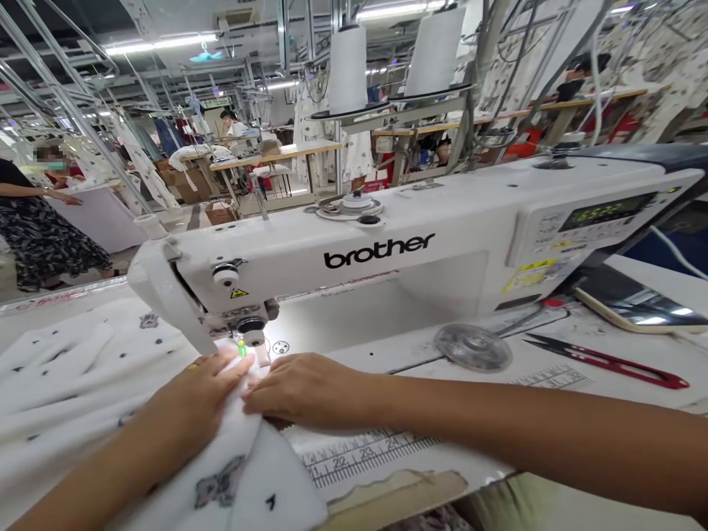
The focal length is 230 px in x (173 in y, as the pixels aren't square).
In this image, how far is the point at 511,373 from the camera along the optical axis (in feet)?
0.983

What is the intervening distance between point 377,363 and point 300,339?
10.0cm

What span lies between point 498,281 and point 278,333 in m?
0.274

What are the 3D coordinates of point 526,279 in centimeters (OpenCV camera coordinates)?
(18.4, 2.1, 32.9)

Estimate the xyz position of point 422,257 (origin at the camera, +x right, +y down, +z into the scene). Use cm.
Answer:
(5.3, -0.8, 21.8)

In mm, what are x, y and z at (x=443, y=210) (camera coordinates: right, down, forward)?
(64, -56, 204)

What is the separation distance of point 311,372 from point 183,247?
7.05 inches

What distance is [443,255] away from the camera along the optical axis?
22.5 cm

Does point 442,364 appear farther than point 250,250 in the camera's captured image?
Yes

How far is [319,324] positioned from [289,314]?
5.1 centimetres

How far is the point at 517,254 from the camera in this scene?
0.267 metres

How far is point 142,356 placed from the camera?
0.234 m

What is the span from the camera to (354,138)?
2.190 metres

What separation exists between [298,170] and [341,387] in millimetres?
2997

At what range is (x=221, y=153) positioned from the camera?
233.4cm

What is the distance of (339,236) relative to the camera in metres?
0.169

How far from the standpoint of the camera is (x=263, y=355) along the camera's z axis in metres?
0.279

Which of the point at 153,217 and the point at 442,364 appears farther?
the point at 442,364

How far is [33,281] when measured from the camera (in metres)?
1.008

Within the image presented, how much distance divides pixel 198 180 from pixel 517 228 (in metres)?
3.747
